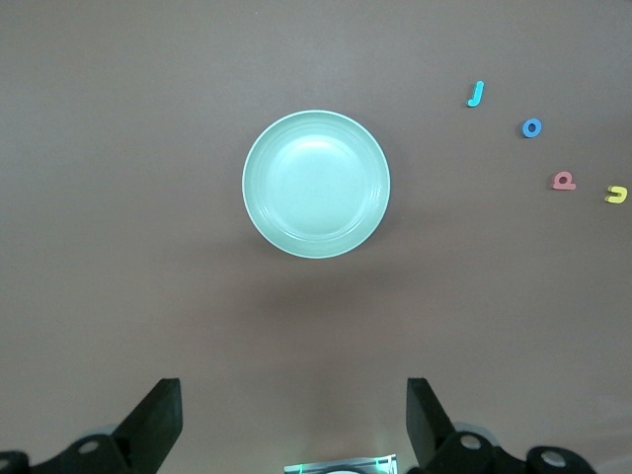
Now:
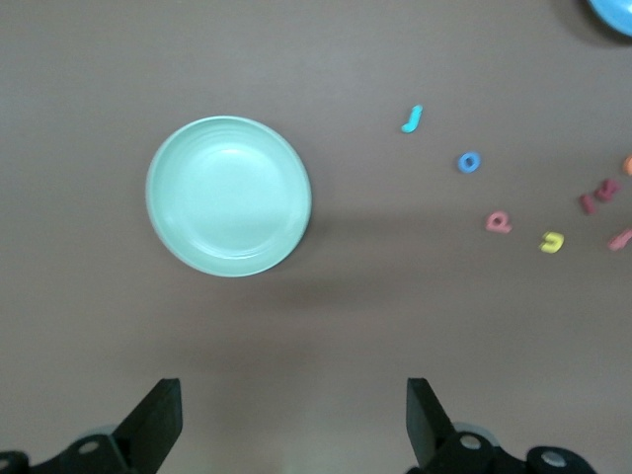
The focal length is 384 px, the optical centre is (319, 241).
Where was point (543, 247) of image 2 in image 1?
[609, 199]
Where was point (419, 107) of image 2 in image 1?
[481, 82]
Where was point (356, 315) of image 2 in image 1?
[437, 283]
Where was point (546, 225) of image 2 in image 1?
[610, 178]
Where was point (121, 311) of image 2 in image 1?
[221, 301]
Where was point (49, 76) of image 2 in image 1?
[147, 94]
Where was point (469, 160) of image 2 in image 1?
[532, 126]
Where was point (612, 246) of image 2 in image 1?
out of view
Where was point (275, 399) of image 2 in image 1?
[366, 370]
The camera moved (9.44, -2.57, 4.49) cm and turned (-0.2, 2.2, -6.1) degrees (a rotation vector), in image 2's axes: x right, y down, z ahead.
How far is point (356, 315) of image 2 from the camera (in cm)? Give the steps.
Match in image 1: (437, 283)
Lens distortion: small
Without the rotation = (437, 283) rotated by (0.2, -2.2, 6.1) degrees = (416, 293)
Disparity in x = 416 - 356 = 60 px
Pixels from centre = 416 - 319 = 97 px
Depth = (focal length · move right - pixels from centre · move ahead) / disparity = (384 · 9.44 - 97 · 4.49) / 60 = (3624.96 - 435.53) / 60 = 3189.43 / 60 = 53.2 cm
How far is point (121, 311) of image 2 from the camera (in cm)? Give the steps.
Match in image 1: (221, 301)
Lens distortion: small
Without the rotation = (221, 301) rotated by (0.2, -2.2, 6.1) degrees = (199, 289)
Disparity in x = 199 - 121 = 78 px
Pixels from centre = 199 - 319 = -120 px
Depth = (focal length · move right - pixels from centre · move ahead) / disparity = (384 · 9.44 - (-120) · 4.49) / 78 = (3624.96 - (-538.8)) / 78 = 4163.76 / 78 = 53.4 cm
